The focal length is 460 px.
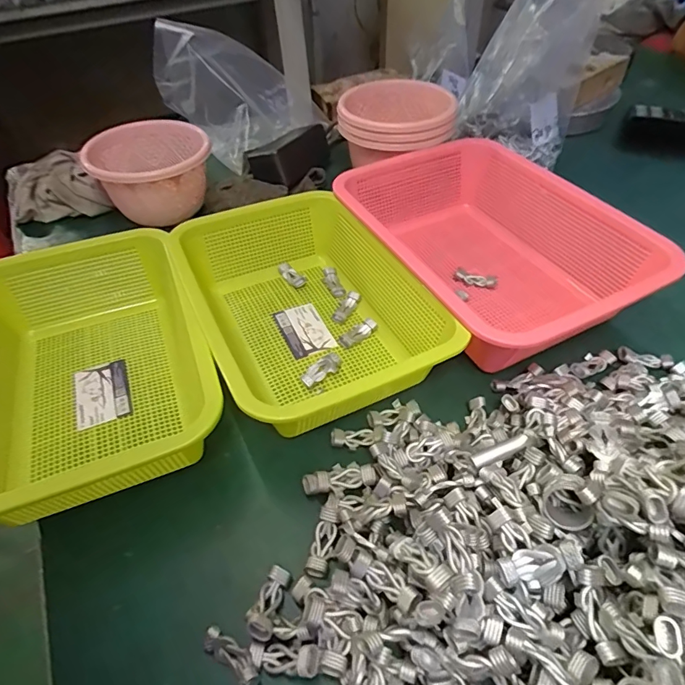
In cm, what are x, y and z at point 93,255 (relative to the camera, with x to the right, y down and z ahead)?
(-24.1, -8.4, 44.3)

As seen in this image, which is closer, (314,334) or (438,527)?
(438,527)

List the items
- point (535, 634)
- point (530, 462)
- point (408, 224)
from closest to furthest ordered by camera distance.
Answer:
point (535, 634) → point (530, 462) → point (408, 224)

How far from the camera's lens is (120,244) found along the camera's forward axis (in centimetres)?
44.6

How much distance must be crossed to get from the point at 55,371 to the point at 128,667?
0.27 metres

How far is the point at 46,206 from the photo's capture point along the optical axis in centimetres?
57.5

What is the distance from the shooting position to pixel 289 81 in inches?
27.55

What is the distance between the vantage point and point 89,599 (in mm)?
293

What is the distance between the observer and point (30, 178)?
585 mm

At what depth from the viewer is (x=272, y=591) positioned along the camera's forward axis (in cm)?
29.4

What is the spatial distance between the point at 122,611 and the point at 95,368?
21.5 cm

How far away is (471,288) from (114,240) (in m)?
0.37

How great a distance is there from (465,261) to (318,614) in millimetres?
399

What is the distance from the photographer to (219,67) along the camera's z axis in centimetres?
67.9

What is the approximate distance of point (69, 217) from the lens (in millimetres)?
579

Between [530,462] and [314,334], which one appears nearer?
[530,462]

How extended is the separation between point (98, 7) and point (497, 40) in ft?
3.04

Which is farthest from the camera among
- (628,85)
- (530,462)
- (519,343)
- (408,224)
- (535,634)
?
(628,85)

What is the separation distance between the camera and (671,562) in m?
0.22

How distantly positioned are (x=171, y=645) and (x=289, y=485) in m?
0.12

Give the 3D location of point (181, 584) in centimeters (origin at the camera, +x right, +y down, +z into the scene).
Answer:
(-10.8, 16.2, 30.6)

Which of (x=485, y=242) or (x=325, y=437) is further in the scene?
(x=485, y=242)

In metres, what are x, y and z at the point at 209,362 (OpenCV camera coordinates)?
(-0.099, 0.015, 0.340)
